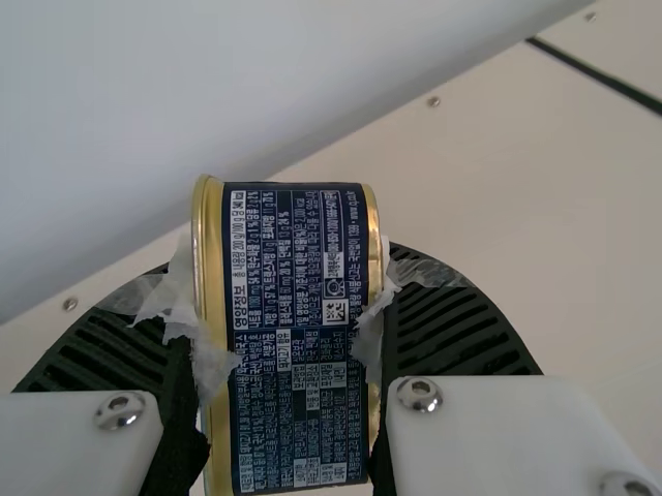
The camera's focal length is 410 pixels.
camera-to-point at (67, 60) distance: 0.273 meters.
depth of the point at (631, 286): 0.317 meters.
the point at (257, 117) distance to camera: 0.382 meters.
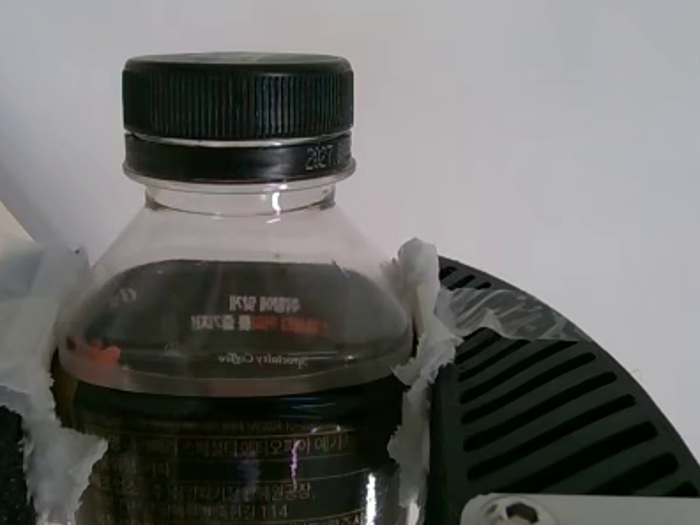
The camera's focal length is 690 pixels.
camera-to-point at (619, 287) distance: 0.667 meters.
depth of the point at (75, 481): 0.093 meters.
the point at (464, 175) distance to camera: 0.562 meters.
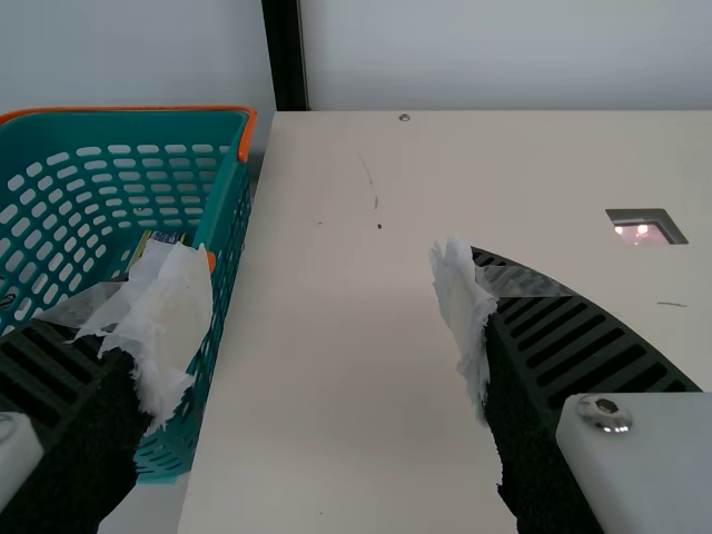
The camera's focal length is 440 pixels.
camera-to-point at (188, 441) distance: 0.300 meters.
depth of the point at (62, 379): 0.079 meters.
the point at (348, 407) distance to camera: 0.290 meters.
